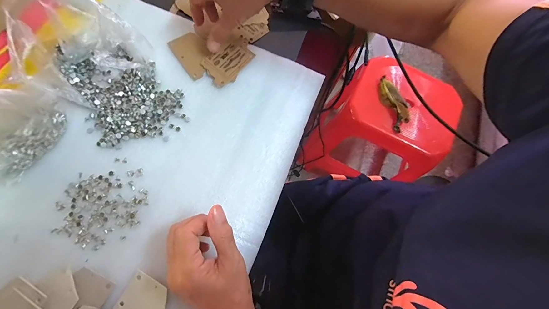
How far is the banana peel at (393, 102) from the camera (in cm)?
70.0
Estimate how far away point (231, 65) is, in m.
0.369
